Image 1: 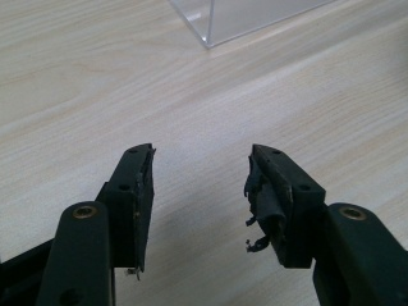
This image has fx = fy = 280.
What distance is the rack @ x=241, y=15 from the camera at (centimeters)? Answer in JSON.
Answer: {"result_cm": 18.1}
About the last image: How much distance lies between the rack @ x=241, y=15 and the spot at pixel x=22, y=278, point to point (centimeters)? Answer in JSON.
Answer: {"result_cm": 18.1}
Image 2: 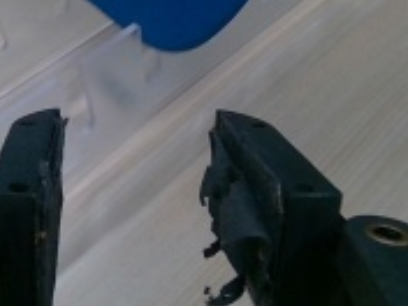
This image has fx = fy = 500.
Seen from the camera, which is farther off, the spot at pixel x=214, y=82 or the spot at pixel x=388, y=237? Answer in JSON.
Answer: {"result": "spot at pixel x=214, y=82"}
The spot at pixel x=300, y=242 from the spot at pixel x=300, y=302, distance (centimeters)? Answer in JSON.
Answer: {"result_cm": 1.0}
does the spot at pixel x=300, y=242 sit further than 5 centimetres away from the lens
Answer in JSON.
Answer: {"result": true}
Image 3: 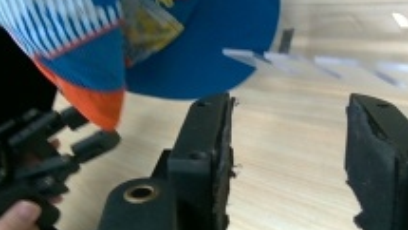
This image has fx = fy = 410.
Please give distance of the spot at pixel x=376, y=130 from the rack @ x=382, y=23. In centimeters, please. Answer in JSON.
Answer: {"result_cm": 21.6}
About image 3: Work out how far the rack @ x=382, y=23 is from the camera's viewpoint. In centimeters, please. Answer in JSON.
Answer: {"result_cm": 26.8}
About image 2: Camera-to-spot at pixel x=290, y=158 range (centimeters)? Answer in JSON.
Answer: {"result_cm": 9.1}
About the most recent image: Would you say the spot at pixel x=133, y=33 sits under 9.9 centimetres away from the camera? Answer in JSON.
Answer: {"result": false}
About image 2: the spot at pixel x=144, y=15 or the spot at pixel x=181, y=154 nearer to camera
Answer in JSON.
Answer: {"result": "spot at pixel x=144, y=15"}
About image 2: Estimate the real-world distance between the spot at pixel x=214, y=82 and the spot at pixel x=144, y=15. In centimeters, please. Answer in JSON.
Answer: {"result_cm": 8.6}
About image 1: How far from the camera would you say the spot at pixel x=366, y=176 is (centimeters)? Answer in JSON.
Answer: {"result_cm": 14.1}
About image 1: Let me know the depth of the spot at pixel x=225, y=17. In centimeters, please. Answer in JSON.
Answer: {"result_cm": 17.9}
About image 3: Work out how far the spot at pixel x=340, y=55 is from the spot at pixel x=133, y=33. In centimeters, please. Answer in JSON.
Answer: {"result_cm": 14.6}
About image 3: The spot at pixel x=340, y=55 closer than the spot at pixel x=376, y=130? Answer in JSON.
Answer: {"result": false}
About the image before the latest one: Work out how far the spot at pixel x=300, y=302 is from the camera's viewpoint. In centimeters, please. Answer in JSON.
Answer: {"result_cm": 8.5}
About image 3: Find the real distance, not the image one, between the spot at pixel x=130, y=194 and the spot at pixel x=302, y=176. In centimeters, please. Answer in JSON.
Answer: {"result_cm": 24.2}
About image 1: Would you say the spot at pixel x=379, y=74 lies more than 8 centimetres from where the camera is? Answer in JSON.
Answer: {"result": true}
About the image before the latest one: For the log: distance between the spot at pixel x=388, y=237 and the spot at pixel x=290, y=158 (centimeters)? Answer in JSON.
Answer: {"result_cm": 2.0}
